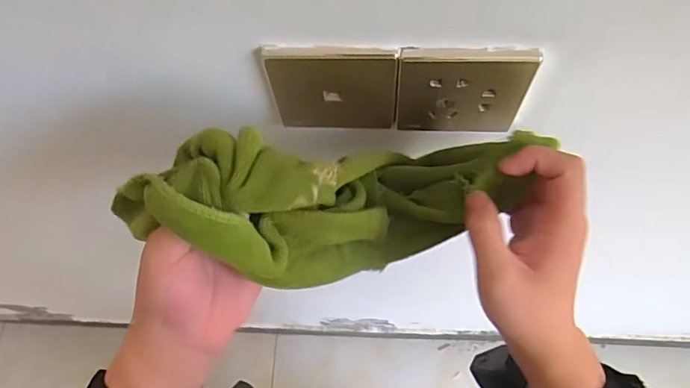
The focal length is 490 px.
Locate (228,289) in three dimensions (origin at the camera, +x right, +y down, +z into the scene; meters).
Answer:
(-0.072, 0.059, 0.304)

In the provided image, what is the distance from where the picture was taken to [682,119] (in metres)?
1.879

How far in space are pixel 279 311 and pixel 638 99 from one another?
1.680 metres

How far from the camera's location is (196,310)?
293mm

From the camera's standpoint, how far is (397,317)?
1.235 meters

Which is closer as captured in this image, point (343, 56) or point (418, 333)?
point (343, 56)

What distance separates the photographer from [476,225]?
0.977 ft

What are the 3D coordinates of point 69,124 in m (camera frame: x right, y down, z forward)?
(-0.698, -0.177, 1.245)

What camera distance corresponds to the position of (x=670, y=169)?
1.954 metres

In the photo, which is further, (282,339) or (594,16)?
(594,16)

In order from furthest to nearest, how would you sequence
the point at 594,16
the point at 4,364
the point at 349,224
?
the point at 594,16 > the point at 4,364 > the point at 349,224

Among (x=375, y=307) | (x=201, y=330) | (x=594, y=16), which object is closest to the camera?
(x=201, y=330)

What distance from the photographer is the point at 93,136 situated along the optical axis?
129.6 cm

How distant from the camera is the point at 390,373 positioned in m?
1.290

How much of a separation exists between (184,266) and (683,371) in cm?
142.0

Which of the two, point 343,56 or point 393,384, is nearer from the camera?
point 343,56

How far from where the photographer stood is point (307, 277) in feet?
1.055

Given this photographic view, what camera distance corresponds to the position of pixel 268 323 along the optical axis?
1.292 metres

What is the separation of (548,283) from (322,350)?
1.085 metres

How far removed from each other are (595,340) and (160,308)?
1338 mm

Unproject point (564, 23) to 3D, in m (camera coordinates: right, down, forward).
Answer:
(0.949, -0.737, 2.120)

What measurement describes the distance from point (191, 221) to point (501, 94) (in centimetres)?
21.3

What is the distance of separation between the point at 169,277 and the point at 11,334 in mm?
1475
